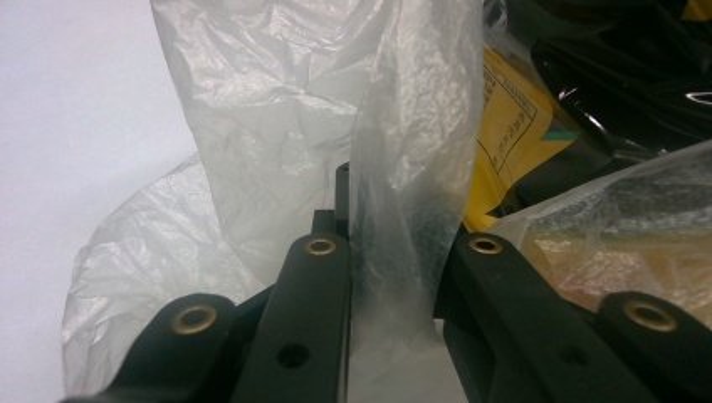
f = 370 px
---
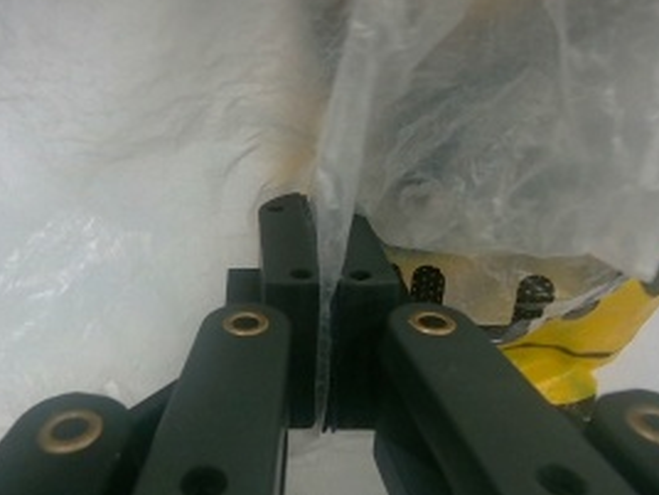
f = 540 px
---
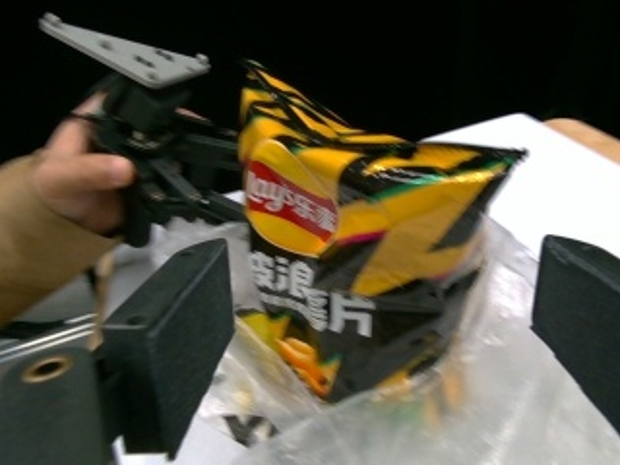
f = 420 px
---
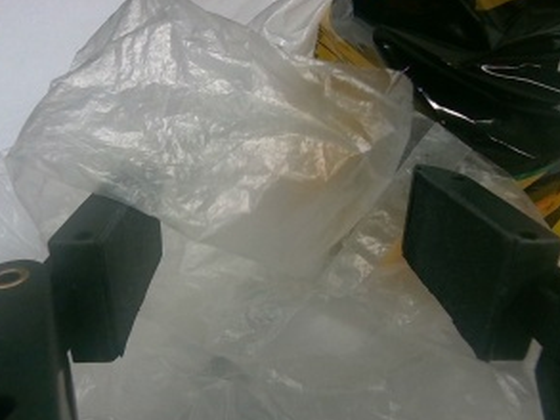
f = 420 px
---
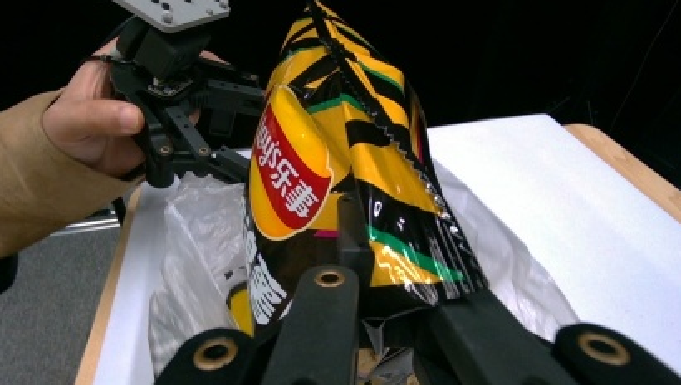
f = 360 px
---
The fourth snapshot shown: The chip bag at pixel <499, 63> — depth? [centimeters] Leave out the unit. 13.1
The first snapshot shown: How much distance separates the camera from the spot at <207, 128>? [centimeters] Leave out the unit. 18.9
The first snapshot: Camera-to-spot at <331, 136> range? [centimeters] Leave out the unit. 17.9
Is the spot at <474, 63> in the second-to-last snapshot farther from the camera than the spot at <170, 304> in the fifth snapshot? no
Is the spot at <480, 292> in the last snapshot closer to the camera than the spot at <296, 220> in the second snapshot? yes
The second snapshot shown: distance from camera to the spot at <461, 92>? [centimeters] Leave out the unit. 13.3
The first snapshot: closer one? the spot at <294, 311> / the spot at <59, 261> spot at <294, 311>
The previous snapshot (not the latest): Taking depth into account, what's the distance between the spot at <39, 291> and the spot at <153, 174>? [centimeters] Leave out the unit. 3.9
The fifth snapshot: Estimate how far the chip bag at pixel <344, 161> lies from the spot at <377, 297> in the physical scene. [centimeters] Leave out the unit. 3.5
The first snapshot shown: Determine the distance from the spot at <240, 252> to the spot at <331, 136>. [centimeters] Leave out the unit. 6.9
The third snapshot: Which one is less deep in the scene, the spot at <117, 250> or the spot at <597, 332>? spot at <597, 332>
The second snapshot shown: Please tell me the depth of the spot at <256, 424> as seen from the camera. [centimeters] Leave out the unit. 5.8
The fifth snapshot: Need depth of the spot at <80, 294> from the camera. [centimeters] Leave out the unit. 105.2
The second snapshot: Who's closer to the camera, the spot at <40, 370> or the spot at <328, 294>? spot at <328, 294>
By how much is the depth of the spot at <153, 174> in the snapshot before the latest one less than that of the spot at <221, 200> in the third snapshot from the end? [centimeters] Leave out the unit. 19.0
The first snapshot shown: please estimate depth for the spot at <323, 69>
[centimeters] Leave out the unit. 19.1
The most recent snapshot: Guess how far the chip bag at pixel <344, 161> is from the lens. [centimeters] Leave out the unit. 9.1
